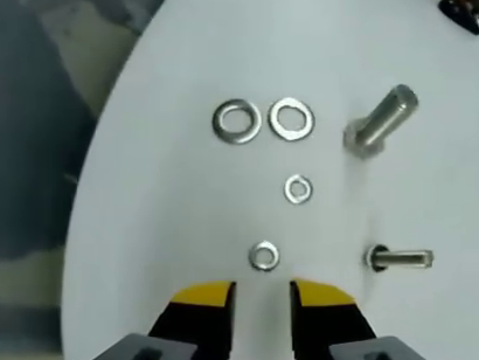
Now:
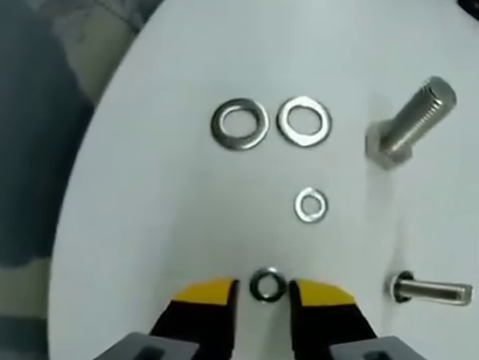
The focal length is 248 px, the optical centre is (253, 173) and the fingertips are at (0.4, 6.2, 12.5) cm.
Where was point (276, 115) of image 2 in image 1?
[267, 113]
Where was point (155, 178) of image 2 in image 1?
[163, 170]
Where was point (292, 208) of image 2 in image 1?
[282, 191]
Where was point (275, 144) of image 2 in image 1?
[266, 138]
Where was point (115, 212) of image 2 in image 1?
[125, 204]
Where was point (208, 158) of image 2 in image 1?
[209, 151]
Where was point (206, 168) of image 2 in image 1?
[206, 161]
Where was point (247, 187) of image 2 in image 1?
[243, 175]
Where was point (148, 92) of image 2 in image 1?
[153, 93]
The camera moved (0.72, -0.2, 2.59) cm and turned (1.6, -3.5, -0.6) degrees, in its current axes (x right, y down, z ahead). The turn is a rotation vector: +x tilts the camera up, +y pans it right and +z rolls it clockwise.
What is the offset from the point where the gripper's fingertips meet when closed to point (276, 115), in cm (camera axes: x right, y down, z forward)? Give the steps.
In image 1: (267, 113)
Lens distortion: small
Without the rotation = (267, 113) rotated by (-1.6, 3.5, 0.6) degrees = (283, 120)
Disparity in x = 283 - 276 = 7 px, too small to triangulate
Depth ≈ 15.3 cm
Right of the camera = (x - centre x) · depth / focal length = (276 - 253) · 15.3 / 248 = 1.4 cm
Down from the camera = (y - centre y) · depth / focal length = (115 - 173) · 15.3 / 248 = -3.6 cm
Offset = (right, down, depth) - fingertips = (1.4, -3.6, 15.3) - (0.4, 6.2, 12.5) = (1.0, -9.8, 2.8) cm
Would the fingertips close on that exact spot? no
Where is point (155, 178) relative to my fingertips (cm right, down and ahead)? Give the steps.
In image 1: (163, 170)
Lens distortion: small
Without the rotation = (163, 170) rotated by (-1.6, 3.5, 0.6) degrees = (180, 176)
Disparity in x = 180 - 155 = 25 px
Pixels from centre = 180 - 253 = -73 px
Depth = (focal length · move right - pixels from centre · move ahead) / disparity = (248 · 0.72 - (-73) · 2.59) / 25 = (178.56 - (-189.07)) / 25 = 367.63 / 25 = 14.7 cm
Right of the camera ≈ -6.1 cm
Down from the camera ≈ 0.3 cm
Offset = (right, down, depth) - fingertips = (-6.1, 0.3, 14.7) - (0.4, 6.2, 12.5) = (-6.5, -5.9, 2.2) cm
Would the fingertips close on that exact spot? no
